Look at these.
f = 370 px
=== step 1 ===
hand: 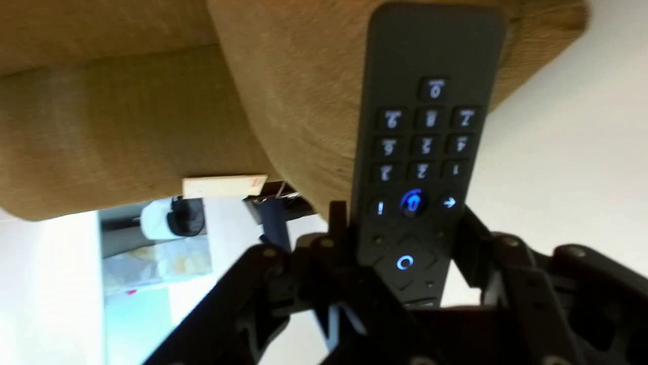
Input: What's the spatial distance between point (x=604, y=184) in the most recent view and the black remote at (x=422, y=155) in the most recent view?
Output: 39cm.
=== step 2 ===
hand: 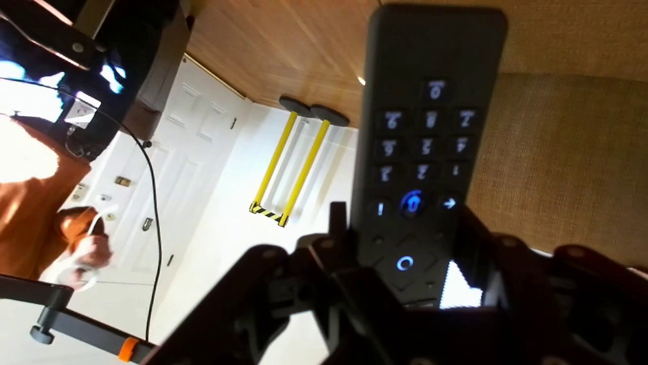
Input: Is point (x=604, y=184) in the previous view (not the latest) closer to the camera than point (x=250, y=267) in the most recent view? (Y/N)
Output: N.
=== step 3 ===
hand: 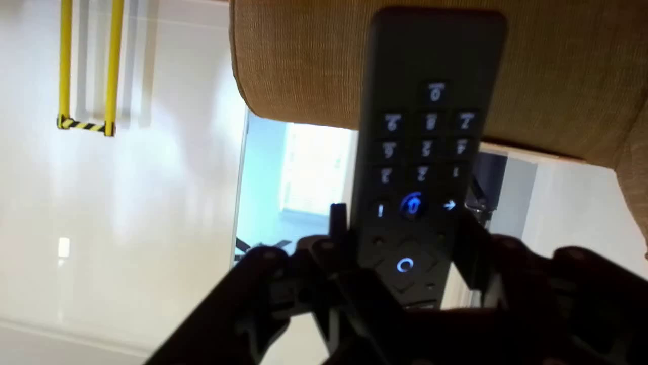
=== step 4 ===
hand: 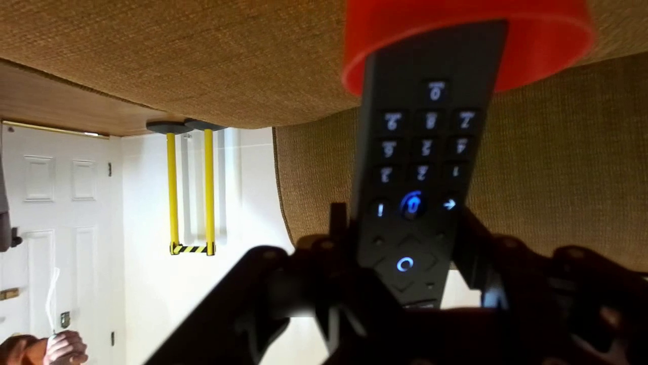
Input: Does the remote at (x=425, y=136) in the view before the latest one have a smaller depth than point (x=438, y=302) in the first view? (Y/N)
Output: Y.
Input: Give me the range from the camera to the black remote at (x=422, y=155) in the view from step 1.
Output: 13cm.
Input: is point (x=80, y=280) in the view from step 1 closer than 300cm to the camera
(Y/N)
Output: Y.
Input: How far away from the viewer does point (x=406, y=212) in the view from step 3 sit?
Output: 14cm.
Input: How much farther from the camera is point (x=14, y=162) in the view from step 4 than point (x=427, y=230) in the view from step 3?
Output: 233cm.
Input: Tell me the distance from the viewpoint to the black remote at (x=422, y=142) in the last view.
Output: 13cm.
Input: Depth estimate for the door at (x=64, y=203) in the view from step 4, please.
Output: 278cm.
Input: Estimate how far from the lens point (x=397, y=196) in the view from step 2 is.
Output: 14cm.
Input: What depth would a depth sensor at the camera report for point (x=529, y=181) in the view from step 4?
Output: 48cm.
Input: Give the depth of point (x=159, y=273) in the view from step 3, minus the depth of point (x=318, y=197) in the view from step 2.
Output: -45cm.
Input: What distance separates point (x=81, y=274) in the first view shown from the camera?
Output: 225cm.
